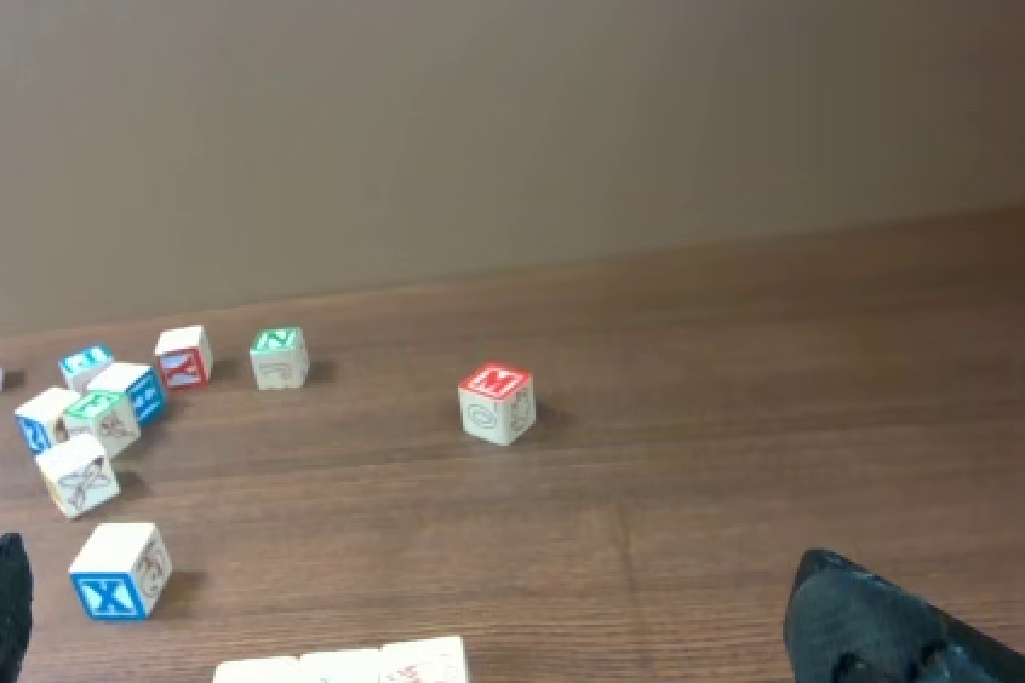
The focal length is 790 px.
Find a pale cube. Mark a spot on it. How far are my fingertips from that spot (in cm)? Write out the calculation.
Where the fingertips would meet: pixel (407, 586), depth ≈ 9.5 cm
Pale cube: pixel (122, 567), depth ≈ 33.8 cm
Forward = object depth − fingertip depth = 33.8 − 9.5 = 24.3 cm
Right of the fingertips ≈ -12.4 cm
Down from the fingertips ≈ 8.2 cm
Total distance = √(forward² + right² + down²) = √(24.3² + (-12.4)² + 8.2²) = 28.5 cm
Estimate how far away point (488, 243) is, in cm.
62.5
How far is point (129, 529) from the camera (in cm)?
36.2
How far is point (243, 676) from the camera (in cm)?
27.8
